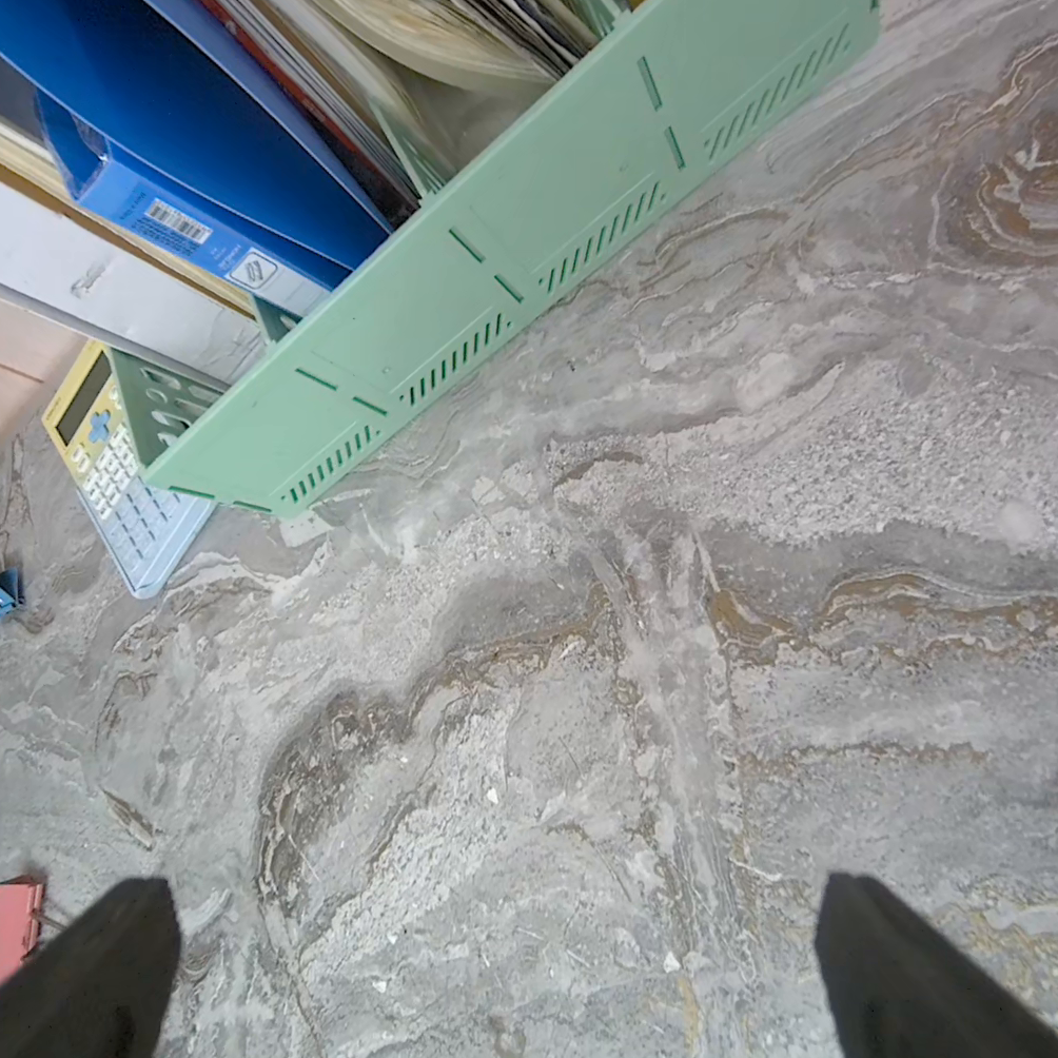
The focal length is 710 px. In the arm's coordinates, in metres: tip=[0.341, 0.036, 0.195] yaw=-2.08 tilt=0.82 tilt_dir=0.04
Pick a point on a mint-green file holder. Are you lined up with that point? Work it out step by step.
Mint-green file holder: at (764, 16)
Where the gripper would land if lowered vertically: (755, 768)
Error right in the image ≈ 0.028 m
Error up in the image ≈ 0.231 m
Image right, in the arm's axes = (cos(yaw), sin(yaw)) = (cos(-2.08), sin(-2.08)) = (-0.487, -0.873)
Image up, in the arm's axes = (-sin(yaw), cos(yaw)) = (0.873, -0.487)
Move = error right · image right + error up · image up = 0.028 · (-0.487, -0.873) + 0.231 · (0.873, -0.487) = (0.188, -0.137) m
Goal = tip + move = (0.341, 0.036) + (0.188, -0.137) = (0.529, -0.101) m
Distance to move = √(0.188² + (-0.137)²) = 0.233 m
Lined up (within 0.02 m)? 0.233 ≥ 0.02, so no
